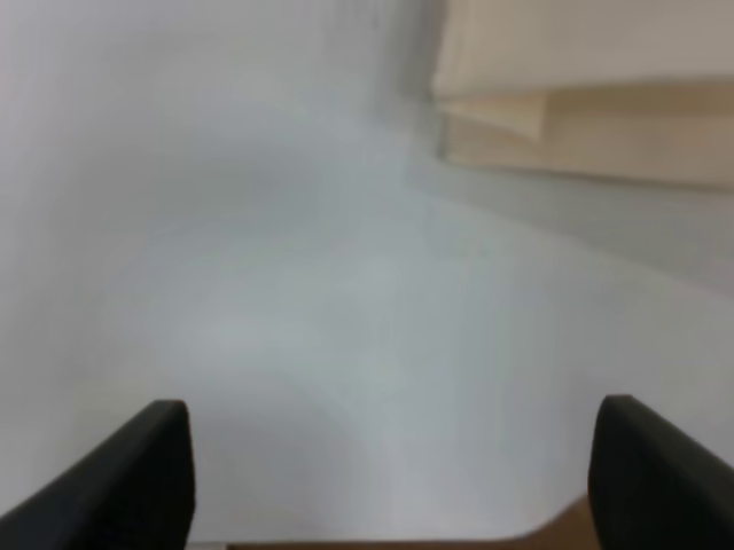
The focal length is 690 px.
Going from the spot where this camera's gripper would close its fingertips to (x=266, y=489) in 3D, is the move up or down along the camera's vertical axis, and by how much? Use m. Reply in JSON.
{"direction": "down", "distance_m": 0.071}

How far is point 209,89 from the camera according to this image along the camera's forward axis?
416 mm

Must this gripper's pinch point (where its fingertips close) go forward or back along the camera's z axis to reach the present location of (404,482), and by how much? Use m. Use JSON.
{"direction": "forward", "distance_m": 0.212}

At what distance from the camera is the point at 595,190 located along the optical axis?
1.295 feet

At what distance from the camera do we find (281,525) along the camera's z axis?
1.077 feet

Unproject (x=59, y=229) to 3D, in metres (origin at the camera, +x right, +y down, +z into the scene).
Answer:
(-0.171, -0.027, 0.382)

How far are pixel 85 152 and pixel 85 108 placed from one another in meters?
0.030

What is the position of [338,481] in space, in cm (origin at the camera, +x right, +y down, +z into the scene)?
(-1.7, 9.8, 33.6)

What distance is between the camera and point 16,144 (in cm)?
40.0

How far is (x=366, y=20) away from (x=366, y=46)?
0.064ft

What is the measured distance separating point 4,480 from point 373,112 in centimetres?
27.3

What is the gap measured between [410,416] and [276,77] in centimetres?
21.7

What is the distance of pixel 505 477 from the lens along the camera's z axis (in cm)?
33.8

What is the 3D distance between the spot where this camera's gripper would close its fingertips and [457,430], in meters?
0.230

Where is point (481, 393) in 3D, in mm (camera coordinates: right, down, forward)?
(55, 58, 353)

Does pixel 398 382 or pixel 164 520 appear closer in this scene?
pixel 164 520

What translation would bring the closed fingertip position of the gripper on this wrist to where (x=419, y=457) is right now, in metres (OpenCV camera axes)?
(0.019, 0.057, 0.217)

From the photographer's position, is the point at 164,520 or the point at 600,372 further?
the point at 600,372

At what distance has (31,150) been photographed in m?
0.399

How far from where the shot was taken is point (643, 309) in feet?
1.215

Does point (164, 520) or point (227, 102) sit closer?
point (164, 520)

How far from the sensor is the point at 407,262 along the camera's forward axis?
378mm

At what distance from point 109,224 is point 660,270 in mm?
300

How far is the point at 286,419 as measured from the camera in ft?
1.137

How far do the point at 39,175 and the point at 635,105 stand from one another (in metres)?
0.333
